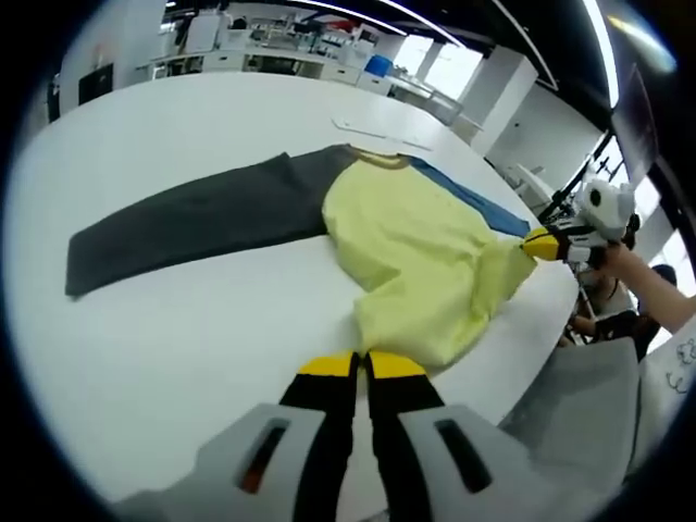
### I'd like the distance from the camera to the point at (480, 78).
3017 mm

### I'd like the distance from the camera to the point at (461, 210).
392 mm

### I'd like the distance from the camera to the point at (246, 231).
208 mm

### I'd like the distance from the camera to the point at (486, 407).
174 mm

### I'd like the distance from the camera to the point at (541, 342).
264 mm

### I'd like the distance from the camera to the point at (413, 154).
498 mm

